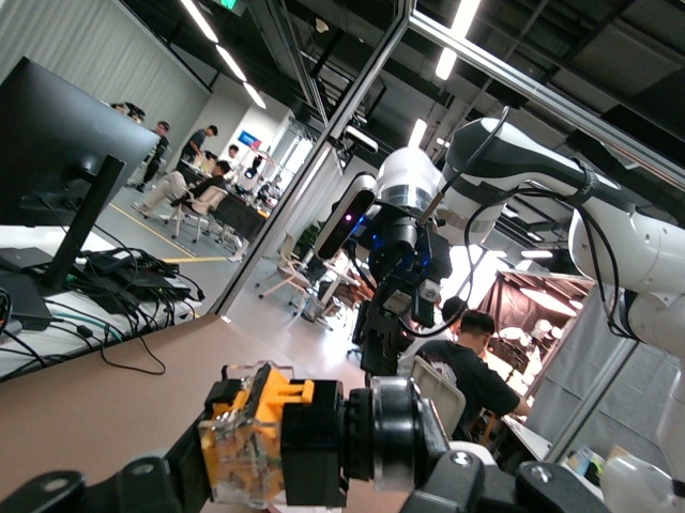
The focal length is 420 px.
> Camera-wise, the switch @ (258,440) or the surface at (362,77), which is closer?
the switch @ (258,440)
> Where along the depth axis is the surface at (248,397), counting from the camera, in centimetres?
~13 cm
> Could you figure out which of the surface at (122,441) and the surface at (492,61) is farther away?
the surface at (492,61)
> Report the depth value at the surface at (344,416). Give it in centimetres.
~13 cm
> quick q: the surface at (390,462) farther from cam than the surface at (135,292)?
nope
